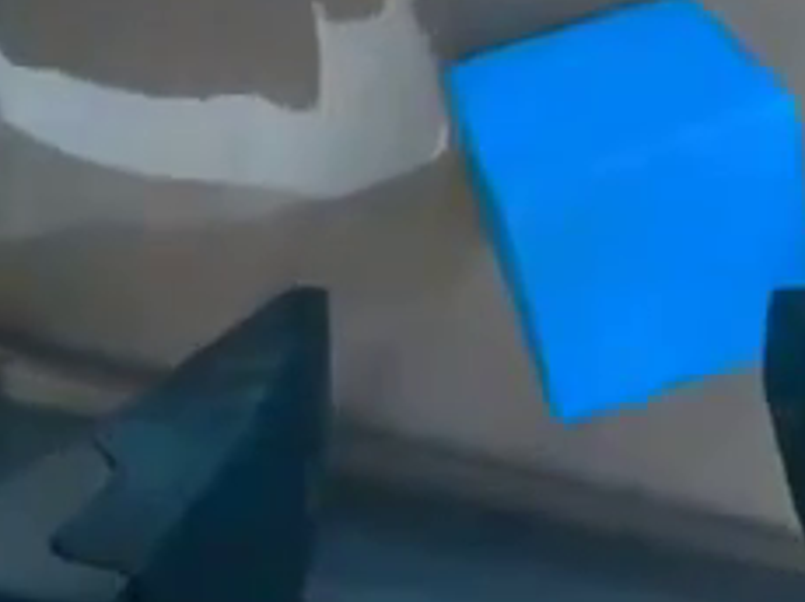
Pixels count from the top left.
The real-world width of the single blue cube is close to 0.03 meters.
Judging by eye, the single blue cube is 0.11 meters from the camera.
